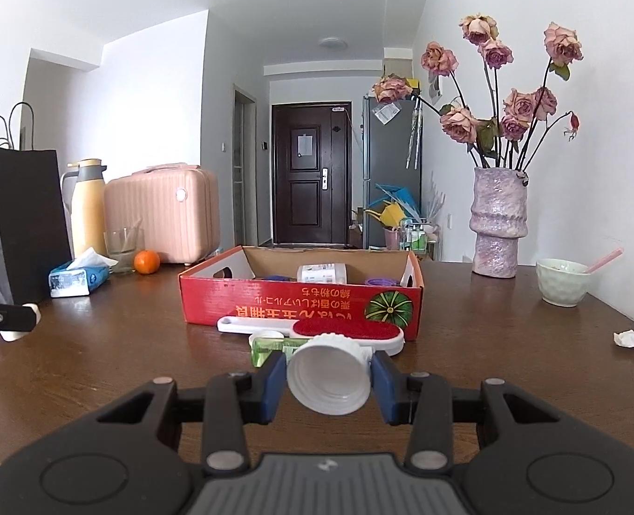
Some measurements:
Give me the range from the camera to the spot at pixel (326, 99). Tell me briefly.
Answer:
Estimated at 4.68 m.
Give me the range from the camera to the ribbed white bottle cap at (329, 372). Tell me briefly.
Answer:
Estimated at 0.13 m.
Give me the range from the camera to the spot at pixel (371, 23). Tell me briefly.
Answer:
Estimated at 2.96 m.
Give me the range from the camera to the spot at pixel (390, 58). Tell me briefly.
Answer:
Estimated at 3.43 m.
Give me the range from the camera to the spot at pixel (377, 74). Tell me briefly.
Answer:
Estimated at 4.40 m.
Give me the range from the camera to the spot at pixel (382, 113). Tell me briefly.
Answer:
Estimated at 3.03 m.
